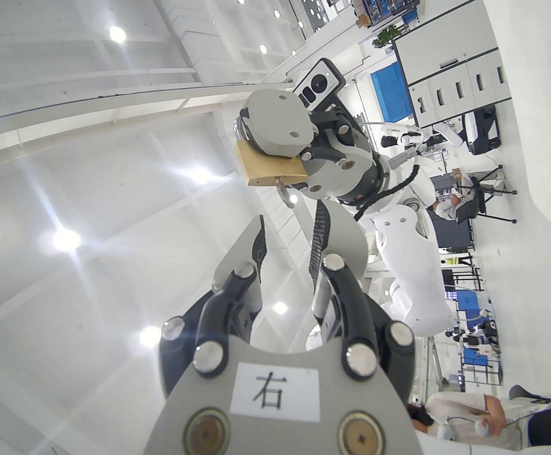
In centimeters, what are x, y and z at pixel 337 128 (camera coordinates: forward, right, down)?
(15.3, 4.2, -6.4)

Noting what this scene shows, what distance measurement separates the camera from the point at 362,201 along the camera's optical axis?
0.762 ft

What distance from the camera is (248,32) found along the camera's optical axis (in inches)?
177.16

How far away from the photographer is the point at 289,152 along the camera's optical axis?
135mm

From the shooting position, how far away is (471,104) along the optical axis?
4.248 feet

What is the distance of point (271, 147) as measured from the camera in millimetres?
128

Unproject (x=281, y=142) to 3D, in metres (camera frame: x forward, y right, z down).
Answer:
(0.127, 0.001, -0.044)

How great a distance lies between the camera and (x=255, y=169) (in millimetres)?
130

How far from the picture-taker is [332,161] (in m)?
0.164

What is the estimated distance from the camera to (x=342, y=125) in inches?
5.96

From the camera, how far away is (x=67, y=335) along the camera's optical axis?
6.815 ft
